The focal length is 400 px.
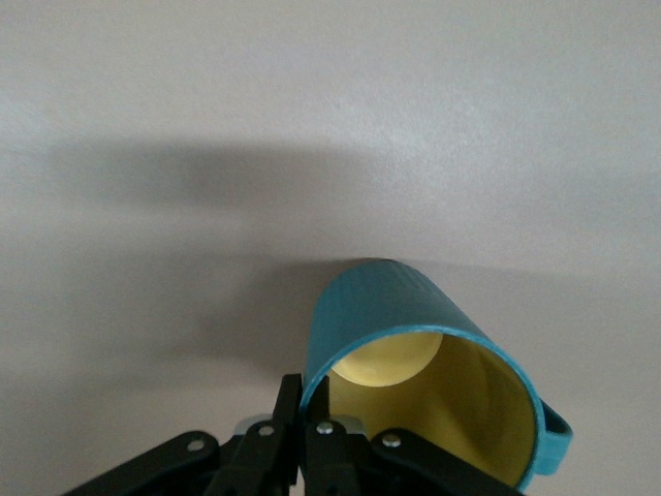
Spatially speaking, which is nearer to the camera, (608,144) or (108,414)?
(608,144)

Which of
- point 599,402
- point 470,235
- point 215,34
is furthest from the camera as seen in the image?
point 599,402

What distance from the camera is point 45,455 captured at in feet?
0.787

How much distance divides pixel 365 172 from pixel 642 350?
19.0 cm

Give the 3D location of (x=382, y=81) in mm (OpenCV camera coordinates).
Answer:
(24, -82, 195)

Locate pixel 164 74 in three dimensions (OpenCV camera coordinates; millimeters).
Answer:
(-82, -85, 194)

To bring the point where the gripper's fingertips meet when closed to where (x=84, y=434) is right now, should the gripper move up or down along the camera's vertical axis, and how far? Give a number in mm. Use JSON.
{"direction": "down", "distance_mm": 51}

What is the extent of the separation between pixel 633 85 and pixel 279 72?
0.175 m

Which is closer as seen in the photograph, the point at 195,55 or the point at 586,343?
the point at 195,55

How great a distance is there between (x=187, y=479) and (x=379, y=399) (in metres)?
0.132

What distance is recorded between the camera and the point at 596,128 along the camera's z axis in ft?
0.656

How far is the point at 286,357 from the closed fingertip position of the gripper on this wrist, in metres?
0.065

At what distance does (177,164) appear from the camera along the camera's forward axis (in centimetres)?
20.3

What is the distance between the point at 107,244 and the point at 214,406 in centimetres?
11.0

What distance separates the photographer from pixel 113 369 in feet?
0.748

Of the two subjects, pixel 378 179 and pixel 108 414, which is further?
pixel 108 414

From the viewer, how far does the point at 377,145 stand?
0.660ft

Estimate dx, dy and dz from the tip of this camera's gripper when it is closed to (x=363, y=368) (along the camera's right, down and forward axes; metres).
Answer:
(0.028, 0.007, 0.060)

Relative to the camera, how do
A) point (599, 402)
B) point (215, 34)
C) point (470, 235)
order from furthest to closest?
1. point (599, 402)
2. point (470, 235)
3. point (215, 34)

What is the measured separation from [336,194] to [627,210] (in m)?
0.154

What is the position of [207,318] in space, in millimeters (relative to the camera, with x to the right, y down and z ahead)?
(-70, 38, 222)

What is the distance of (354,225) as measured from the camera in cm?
21.0

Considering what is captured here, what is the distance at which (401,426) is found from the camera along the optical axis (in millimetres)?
196

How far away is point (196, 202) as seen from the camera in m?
0.207

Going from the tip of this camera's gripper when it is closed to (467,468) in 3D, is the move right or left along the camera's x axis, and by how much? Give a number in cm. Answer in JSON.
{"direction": "right", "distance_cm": 4.4}

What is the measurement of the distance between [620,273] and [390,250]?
5.00 inches

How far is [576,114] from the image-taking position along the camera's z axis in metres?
0.198
